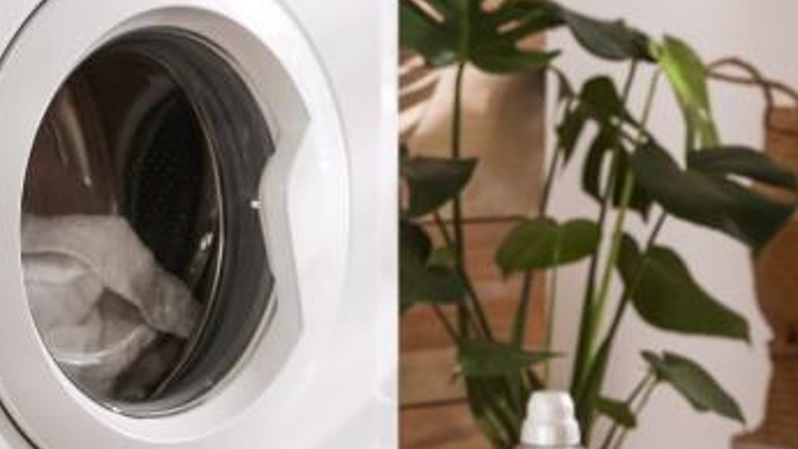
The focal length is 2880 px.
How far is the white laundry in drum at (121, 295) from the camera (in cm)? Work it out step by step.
Edges: (110, 213), (110, 398)
Actual span ~ 14.5 cm
Span in the image = 398 - 213 = 185 px
Distance from the camera = focal length * actual span / span in the image = 2880 * 14.5 / 185 = 225.7 cm
